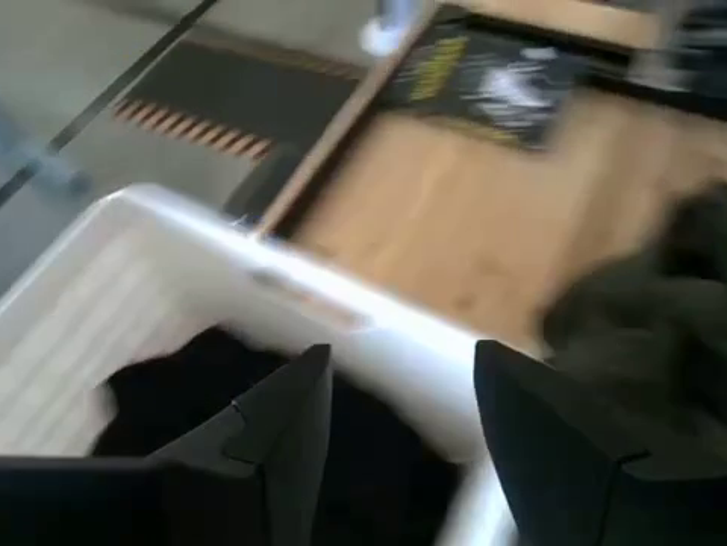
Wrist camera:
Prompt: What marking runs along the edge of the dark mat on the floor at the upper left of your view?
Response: diagonal hazard-style stripes

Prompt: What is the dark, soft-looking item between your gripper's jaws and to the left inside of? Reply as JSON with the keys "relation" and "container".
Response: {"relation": "in", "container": "white bin"}

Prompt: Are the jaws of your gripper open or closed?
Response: open

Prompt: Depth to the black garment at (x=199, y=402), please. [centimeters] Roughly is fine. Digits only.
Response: 37

